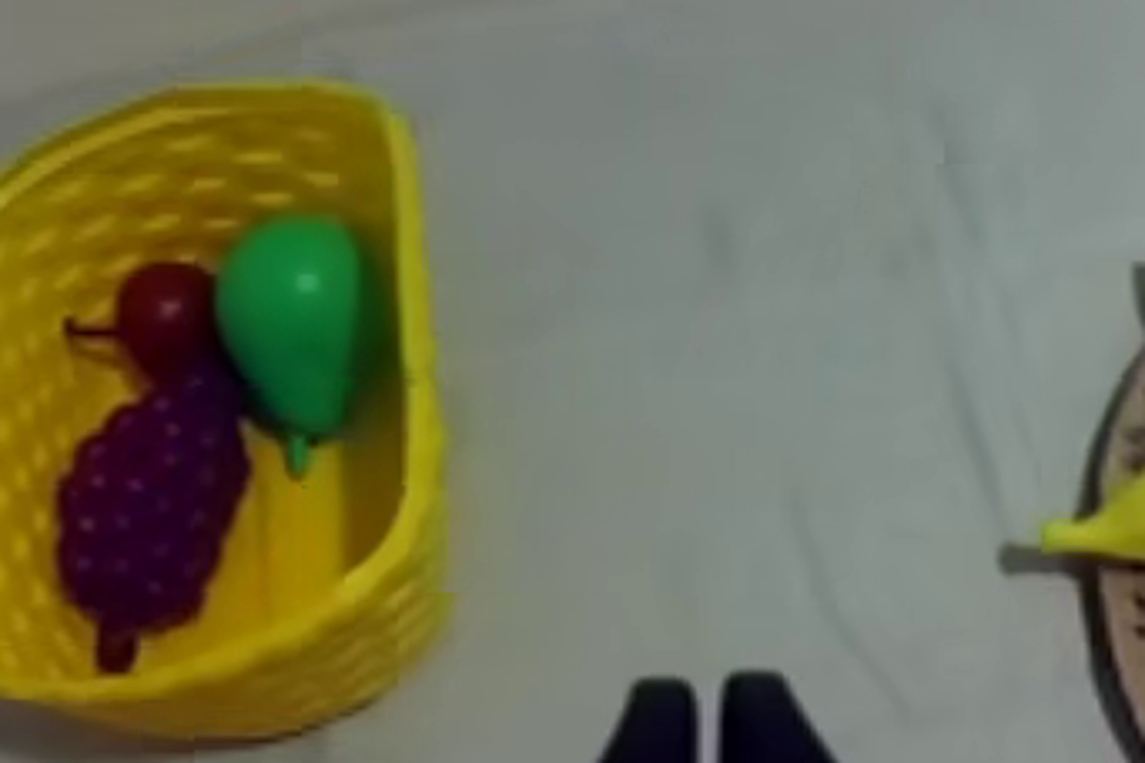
Laying a cloth over one half of the frame, right or left, which half leaves the green pear covered?
Options: left | right
left
If you stood in front of the camera looking at it, would the green pear be on your left?
Options: no | yes
no
